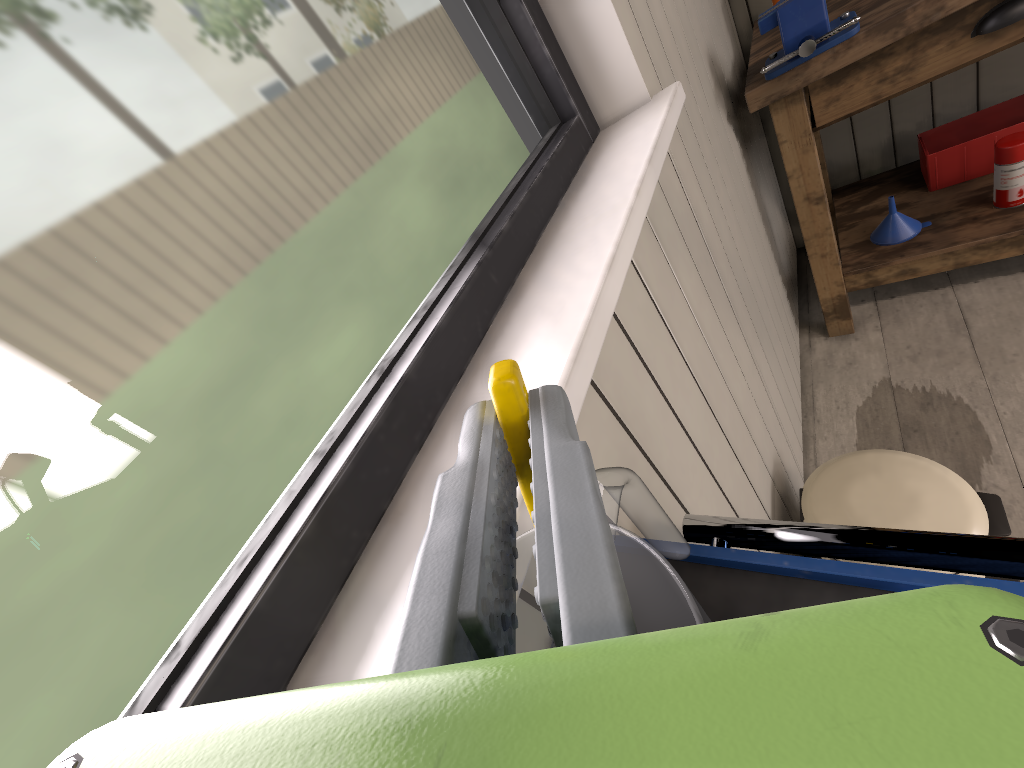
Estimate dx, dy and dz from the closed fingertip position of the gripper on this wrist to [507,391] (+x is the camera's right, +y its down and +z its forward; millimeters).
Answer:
(-5, -3, -35)

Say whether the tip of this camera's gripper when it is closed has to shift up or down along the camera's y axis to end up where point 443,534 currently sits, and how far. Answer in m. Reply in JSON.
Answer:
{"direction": "down", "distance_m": 0.024}

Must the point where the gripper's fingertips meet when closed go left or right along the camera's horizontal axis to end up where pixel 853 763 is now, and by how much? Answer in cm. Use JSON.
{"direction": "right", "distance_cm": 2.1}

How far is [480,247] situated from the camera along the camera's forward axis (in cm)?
46.5

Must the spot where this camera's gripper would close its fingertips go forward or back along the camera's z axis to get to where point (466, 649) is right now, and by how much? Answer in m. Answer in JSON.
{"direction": "back", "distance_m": 0.081}

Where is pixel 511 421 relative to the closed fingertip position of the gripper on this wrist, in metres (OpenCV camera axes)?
(-0.004, 0.006, -0.031)

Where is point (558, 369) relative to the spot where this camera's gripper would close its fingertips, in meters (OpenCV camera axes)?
(0.031, -0.015, 0.163)

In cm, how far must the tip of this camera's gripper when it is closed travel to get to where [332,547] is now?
21.4

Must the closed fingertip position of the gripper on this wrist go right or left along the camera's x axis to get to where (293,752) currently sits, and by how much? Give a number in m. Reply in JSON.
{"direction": "left", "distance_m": 0.025}

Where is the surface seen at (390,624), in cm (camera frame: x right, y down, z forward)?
(-6.9, 13.7, 23.9)

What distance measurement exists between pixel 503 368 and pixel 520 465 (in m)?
0.029

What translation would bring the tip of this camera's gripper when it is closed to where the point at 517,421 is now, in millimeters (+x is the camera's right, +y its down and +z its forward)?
(-2, 6, -31)

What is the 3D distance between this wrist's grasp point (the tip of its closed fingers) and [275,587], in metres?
0.219

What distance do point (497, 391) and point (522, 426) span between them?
0.042 ft

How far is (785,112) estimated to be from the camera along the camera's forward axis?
1.026 metres

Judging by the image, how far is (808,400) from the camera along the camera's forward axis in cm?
134.1

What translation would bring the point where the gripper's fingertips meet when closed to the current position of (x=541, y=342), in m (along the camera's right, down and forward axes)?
(0.021, -0.039, 0.204)

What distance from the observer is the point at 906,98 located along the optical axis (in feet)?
4.413

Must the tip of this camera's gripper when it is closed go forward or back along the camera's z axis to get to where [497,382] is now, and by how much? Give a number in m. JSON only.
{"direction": "back", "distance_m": 0.035}
